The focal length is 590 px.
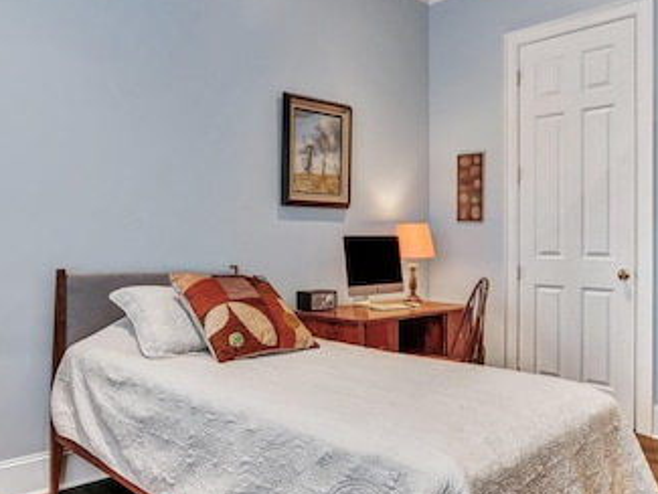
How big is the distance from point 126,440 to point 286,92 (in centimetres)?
214

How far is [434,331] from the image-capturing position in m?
3.79

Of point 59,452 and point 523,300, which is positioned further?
point 523,300

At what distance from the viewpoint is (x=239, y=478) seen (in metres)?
1.62

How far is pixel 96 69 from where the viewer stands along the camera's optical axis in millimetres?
2609

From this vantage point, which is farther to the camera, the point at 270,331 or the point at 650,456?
the point at 650,456

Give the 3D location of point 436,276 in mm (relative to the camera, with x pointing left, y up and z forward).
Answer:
(-770, -212, 4419)

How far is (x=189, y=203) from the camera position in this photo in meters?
2.96

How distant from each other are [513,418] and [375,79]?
290 centimetres

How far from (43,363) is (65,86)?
4.00 ft

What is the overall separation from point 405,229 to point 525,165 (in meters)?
0.87

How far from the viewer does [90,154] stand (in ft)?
8.52

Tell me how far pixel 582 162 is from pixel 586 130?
194mm

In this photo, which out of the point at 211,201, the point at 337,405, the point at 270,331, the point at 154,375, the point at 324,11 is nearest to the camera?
the point at 337,405

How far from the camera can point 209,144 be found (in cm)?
305

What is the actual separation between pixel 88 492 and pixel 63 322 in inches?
30.0

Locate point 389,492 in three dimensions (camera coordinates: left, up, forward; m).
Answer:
(-0.13, -0.53, 1.29)

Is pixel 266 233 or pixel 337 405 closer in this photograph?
pixel 337 405

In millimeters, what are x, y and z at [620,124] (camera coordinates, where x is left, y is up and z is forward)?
(-1665, 709, 3541)

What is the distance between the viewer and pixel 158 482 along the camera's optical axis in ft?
6.21

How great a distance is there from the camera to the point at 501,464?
1.35 m

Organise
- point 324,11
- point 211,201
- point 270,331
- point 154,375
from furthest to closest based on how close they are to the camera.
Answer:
point 324,11
point 211,201
point 270,331
point 154,375

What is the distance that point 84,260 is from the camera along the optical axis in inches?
102
